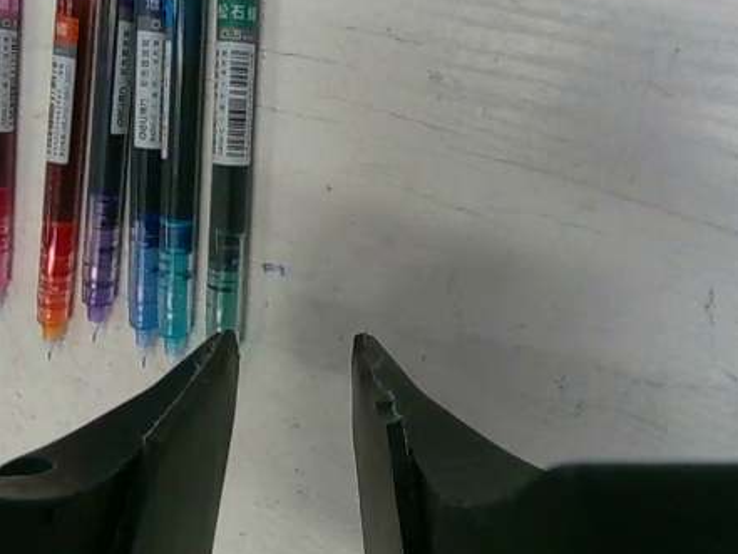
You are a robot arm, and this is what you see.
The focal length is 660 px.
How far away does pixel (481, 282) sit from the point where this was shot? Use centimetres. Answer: 16.0
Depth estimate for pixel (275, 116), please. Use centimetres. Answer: 16.7
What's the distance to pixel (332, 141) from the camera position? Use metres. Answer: 0.164
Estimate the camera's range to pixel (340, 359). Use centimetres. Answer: 17.7
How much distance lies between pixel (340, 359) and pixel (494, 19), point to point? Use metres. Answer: 0.091
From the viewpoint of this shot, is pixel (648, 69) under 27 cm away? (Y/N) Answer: Y
